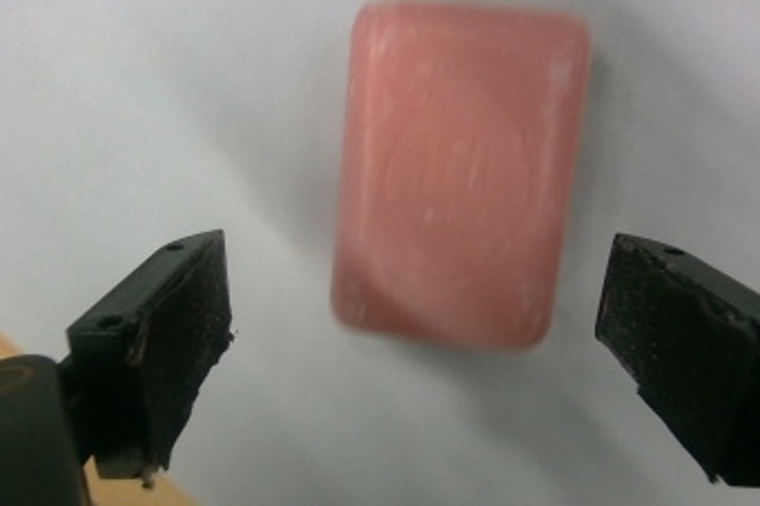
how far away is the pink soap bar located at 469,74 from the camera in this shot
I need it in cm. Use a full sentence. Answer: The z-distance from the camera to the pink soap bar located at 469,74 is 10.3 cm.
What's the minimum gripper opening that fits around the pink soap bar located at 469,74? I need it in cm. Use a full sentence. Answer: To fit around the pink soap bar located at 469,74, the fingers should spread 5.1 cm.
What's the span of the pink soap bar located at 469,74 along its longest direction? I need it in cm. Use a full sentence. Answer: The real-world length of the pink soap bar located at 469,74 comes to approximately 7.4 cm.
